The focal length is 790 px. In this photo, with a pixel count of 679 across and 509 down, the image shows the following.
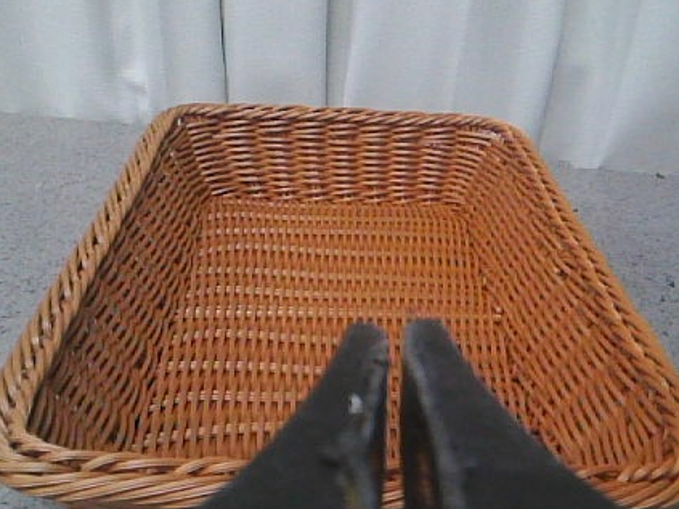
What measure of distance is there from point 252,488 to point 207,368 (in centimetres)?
30.8

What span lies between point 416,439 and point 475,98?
1.897 ft

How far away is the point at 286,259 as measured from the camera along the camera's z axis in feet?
1.512

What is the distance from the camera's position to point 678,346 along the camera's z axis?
43.5 cm

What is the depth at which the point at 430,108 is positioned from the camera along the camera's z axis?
25.46 inches

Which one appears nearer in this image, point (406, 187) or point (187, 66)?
point (406, 187)

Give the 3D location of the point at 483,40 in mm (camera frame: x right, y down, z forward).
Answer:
(114, -169, 611)

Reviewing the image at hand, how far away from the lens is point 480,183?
0.519 m

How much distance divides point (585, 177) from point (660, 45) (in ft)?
0.388

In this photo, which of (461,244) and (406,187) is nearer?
(461,244)

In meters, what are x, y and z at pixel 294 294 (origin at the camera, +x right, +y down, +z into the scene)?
(-0.024, 0.021, 0.428)

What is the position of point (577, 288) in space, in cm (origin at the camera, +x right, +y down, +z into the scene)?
(11.1, 1.6, 36.7)

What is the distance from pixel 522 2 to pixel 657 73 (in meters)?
0.120

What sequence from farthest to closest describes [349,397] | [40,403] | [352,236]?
[352,236] > [40,403] > [349,397]

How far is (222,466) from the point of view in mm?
245

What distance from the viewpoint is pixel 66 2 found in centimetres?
61.8

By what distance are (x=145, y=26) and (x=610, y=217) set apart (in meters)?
0.384

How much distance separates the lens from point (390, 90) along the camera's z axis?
0.641 m

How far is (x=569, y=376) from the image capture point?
346mm

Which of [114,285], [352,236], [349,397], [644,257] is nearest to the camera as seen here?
[349,397]

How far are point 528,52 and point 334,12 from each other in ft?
0.522

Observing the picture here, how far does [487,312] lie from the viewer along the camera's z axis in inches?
16.81

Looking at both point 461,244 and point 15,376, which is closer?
point 15,376
